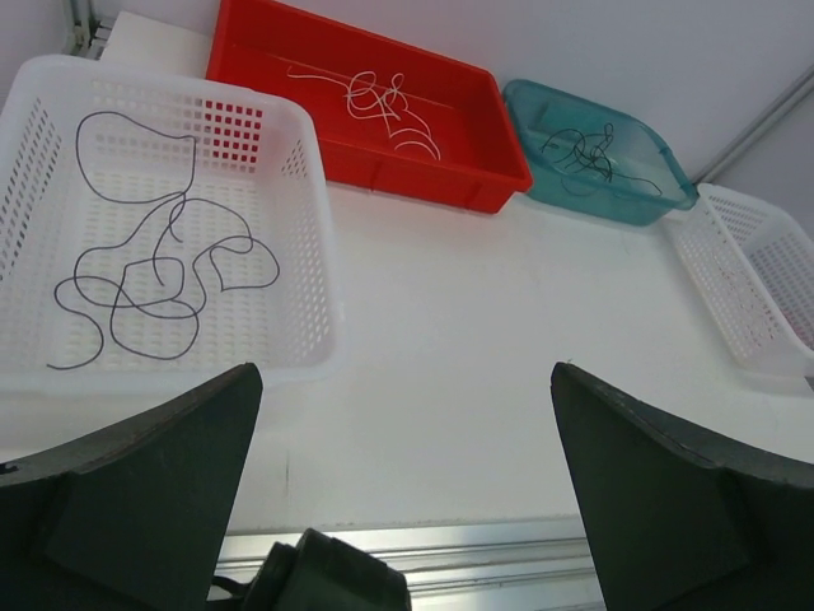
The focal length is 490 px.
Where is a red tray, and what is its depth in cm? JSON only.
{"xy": [270, 41], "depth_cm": 74.9}
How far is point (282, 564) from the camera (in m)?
0.28
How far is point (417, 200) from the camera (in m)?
0.71
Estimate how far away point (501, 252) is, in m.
0.71
